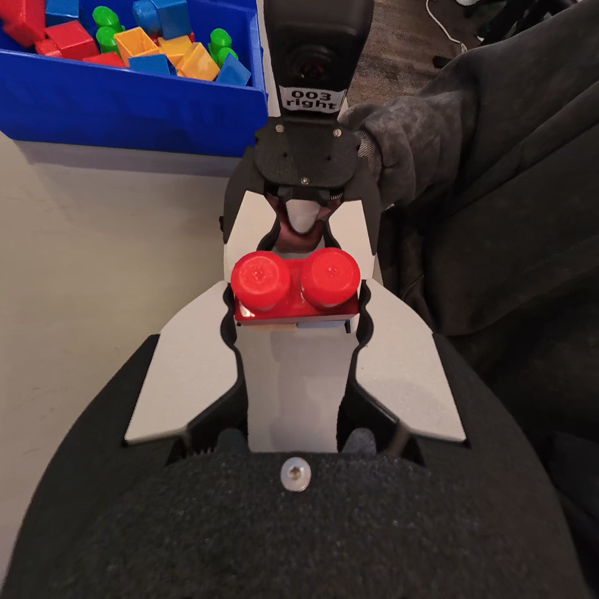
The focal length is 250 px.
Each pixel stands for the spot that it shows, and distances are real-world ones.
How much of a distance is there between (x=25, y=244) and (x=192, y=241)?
6.26 inches

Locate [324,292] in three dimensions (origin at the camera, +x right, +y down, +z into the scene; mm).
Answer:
(11, -3, 107)

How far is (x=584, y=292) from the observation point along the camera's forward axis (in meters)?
0.256

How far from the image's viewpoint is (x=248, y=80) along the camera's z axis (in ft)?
1.057

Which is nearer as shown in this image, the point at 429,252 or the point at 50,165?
the point at 50,165

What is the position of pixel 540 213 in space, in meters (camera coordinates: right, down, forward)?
(0.269, -0.096, 0.281)

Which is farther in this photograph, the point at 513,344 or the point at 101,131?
the point at 513,344

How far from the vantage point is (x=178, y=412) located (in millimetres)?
64

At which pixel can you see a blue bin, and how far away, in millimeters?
[129,107], 251 millimeters

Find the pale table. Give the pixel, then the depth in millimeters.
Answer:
[81,275], 261 millimeters

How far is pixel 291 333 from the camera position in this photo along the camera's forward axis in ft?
0.976

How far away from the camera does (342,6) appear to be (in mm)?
96

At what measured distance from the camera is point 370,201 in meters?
0.177

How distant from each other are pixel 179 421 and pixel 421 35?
2.589 metres

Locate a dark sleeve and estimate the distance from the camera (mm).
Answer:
(421,146), 314 mm

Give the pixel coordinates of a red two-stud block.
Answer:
(294,282)

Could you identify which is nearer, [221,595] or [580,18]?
[221,595]

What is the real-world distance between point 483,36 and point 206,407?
9.683 ft

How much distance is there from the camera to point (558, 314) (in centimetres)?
27.6

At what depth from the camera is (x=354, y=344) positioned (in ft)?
1.023

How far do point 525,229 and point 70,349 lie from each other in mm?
507
